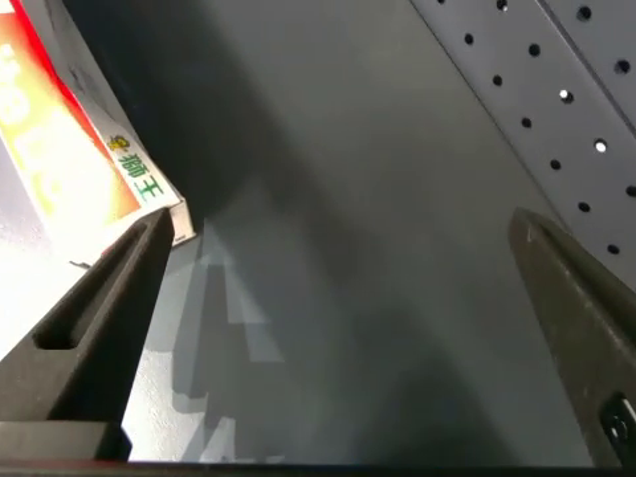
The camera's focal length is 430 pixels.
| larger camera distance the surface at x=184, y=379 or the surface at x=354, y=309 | The surface at x=354, y=309. |
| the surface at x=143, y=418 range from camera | 0.16 metres. |
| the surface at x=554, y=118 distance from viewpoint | 0.20 metres. |
